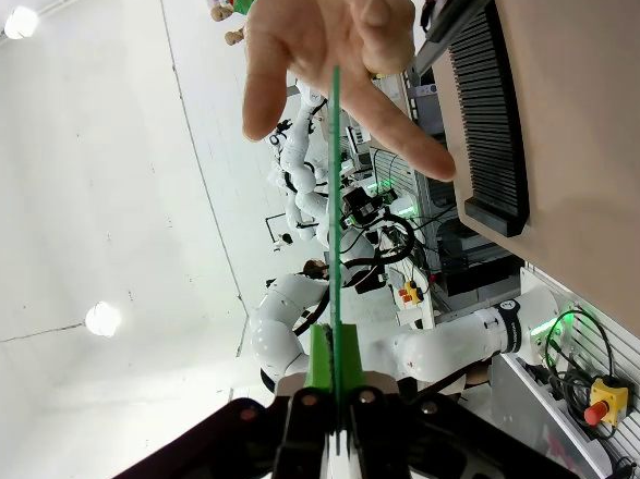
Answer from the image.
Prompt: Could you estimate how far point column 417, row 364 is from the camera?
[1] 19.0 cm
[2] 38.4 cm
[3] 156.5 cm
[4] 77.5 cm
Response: 4

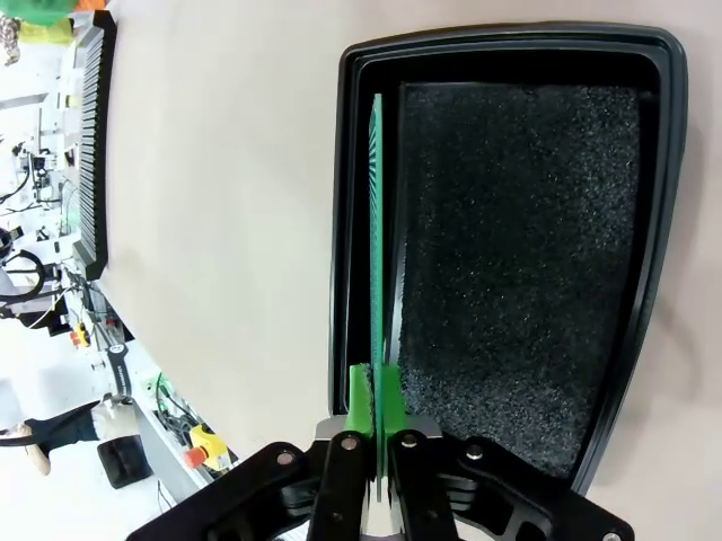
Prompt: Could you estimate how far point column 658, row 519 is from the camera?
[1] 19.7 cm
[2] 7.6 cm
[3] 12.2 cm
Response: 3

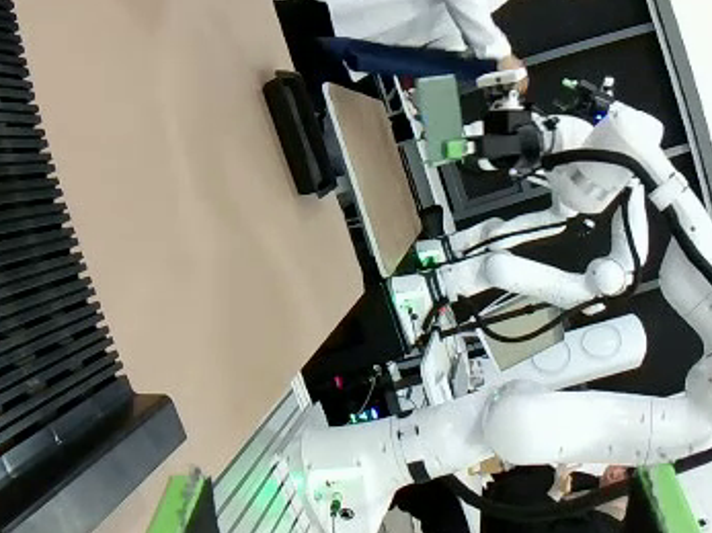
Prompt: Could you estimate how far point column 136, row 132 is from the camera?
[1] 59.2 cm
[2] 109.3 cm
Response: 1

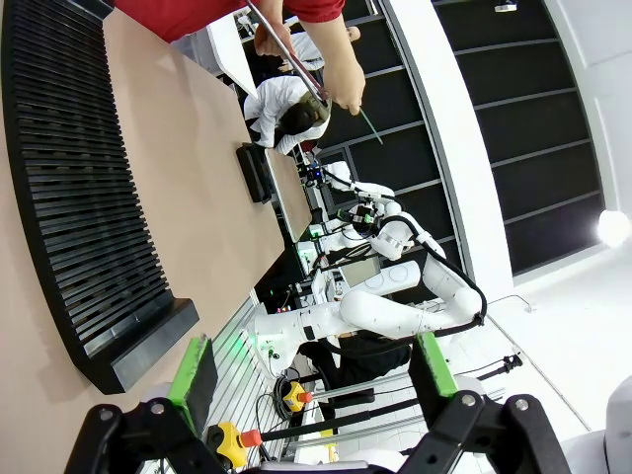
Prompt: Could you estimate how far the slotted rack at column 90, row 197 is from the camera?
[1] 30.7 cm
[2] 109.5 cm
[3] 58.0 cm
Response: 1

